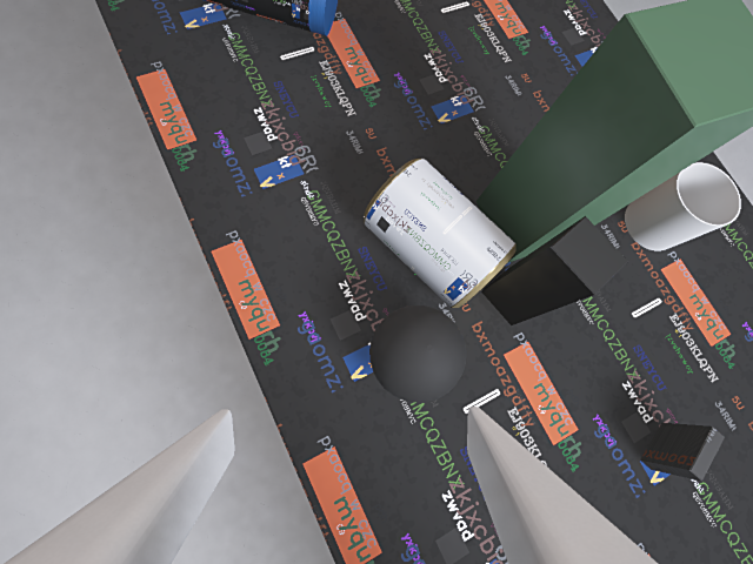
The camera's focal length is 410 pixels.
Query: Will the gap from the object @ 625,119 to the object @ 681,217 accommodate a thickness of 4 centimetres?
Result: yes
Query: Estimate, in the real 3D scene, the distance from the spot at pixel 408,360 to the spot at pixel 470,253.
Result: 9 centimetres
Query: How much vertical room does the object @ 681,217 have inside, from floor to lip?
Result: 6 centimetres
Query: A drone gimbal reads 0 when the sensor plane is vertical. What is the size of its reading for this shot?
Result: 73 degrees
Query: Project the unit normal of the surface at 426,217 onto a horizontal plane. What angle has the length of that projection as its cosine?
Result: 67 degrees
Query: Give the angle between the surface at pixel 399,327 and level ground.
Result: 43 degrees
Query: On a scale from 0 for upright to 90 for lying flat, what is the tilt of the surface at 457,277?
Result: 40 degrees
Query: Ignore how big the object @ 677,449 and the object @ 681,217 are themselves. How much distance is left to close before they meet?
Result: 16 centimetres
